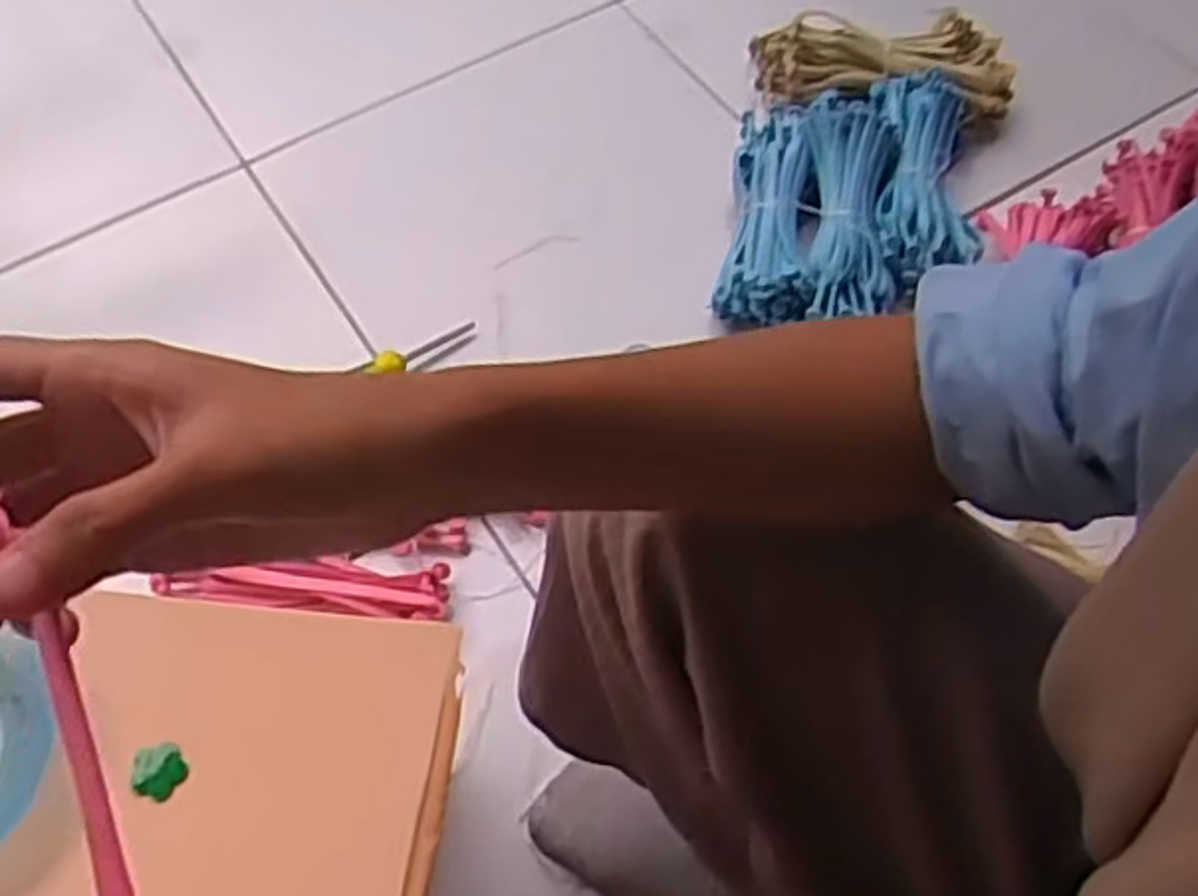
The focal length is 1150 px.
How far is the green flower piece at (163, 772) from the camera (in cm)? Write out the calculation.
Edges: (161, 742), (160, 803)
Physical size ≈ 2.6 cm
Size in the image = √((161 − 160)² + (803 − 742)²) = 61 px
Depth = focal length × physical size ÷ size in the image = 1150 × 2.6 ÷ 61 = 49.0 cm
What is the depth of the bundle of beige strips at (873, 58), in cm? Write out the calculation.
Edges: (748, 43), (1014, 75)
Physical size ≈ 23.9 cm
Size in the image = √((1014 − 748)² + (75 − 43)²) = 268 px
Depth = focal length × physical size ÷ size in the image = 1150 × 23.9 ÷ 268 = 102.6 cm
